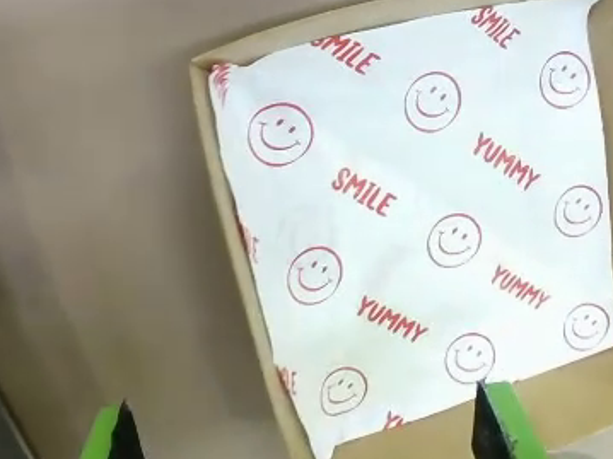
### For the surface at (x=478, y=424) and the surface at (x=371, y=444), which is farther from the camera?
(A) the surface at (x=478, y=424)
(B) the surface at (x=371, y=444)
B

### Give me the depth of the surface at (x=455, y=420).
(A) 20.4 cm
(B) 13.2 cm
A

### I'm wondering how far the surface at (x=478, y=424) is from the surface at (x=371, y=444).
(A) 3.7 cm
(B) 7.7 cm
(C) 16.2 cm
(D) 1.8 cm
B

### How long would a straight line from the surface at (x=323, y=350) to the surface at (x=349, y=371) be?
1.3 cm

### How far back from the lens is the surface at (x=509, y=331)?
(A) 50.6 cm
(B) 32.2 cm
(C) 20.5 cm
C

